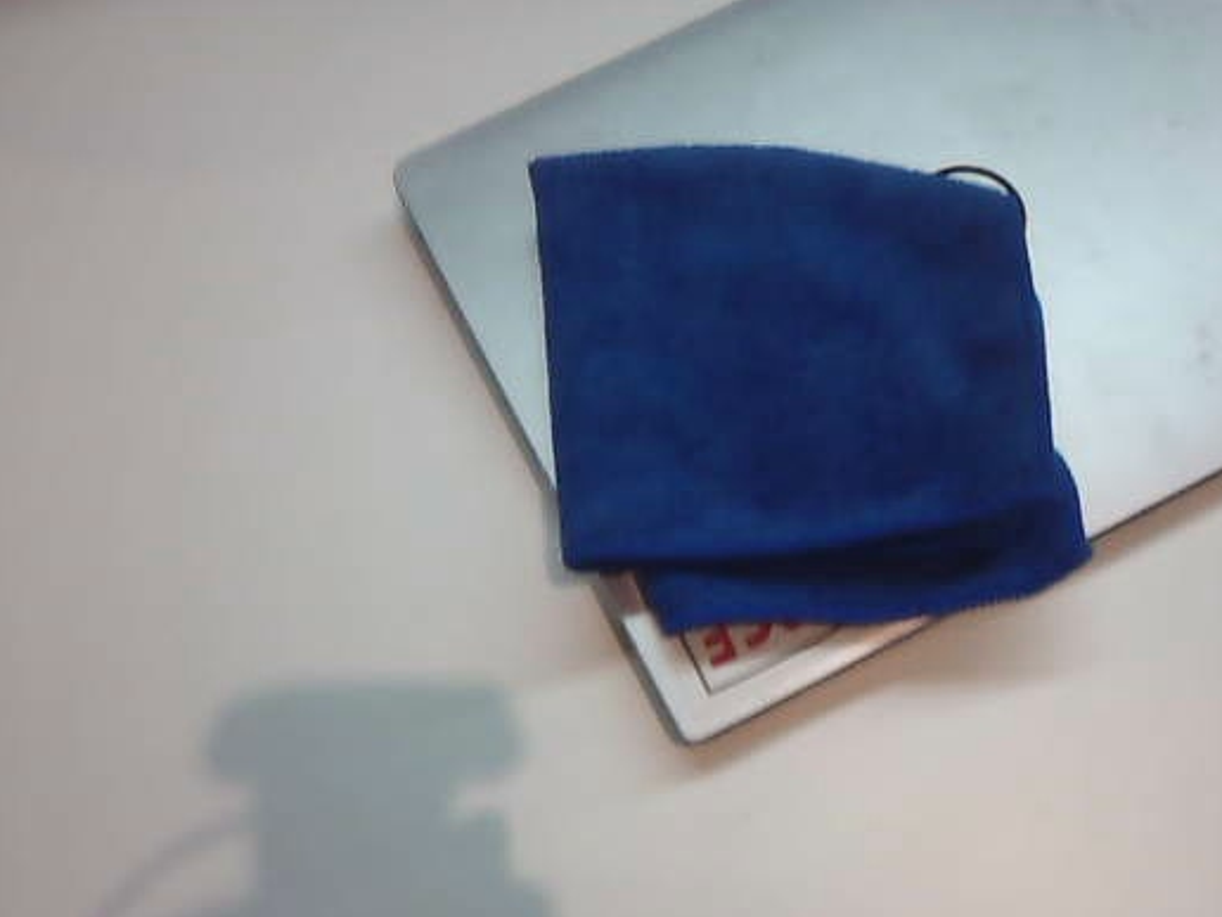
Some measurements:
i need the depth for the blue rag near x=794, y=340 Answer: around 0.323 meters
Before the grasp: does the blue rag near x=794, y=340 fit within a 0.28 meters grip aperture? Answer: yes
